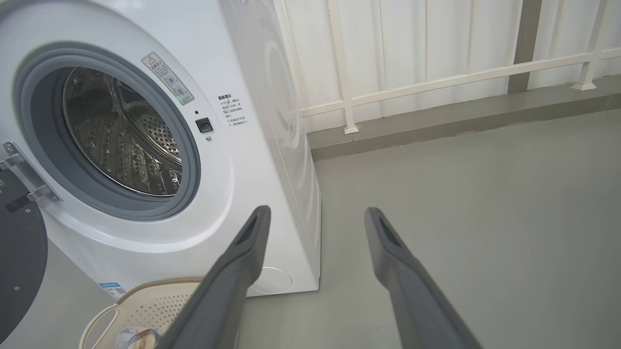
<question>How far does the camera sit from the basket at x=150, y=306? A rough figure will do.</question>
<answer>57 cm</answer>
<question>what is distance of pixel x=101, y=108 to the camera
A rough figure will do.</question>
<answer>58 cm</answer>
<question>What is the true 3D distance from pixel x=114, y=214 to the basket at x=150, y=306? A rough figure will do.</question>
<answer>26 cm</answer>
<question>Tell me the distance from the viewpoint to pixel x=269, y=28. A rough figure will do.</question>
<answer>45 cm</answer>
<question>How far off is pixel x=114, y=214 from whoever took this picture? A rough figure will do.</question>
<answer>47 cm</answer>
